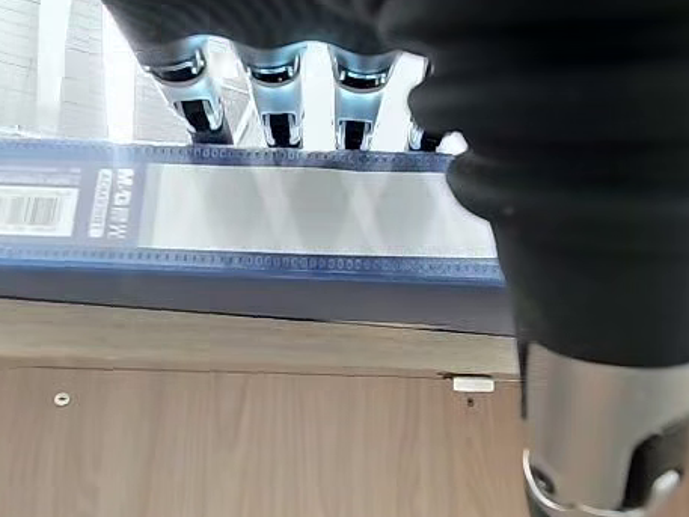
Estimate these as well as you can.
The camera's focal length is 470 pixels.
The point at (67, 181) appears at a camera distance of 12 cm.
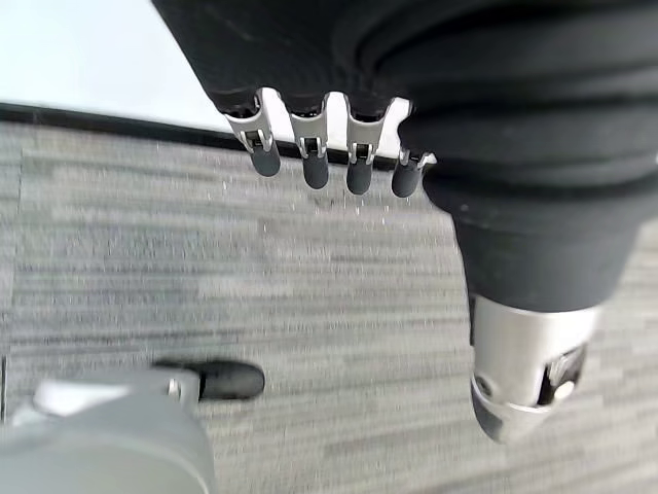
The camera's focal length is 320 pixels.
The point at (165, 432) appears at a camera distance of 23 cm.
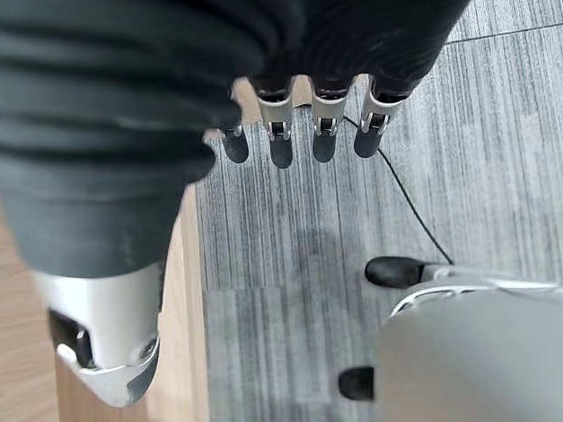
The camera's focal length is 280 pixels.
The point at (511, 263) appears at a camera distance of 56 cm.
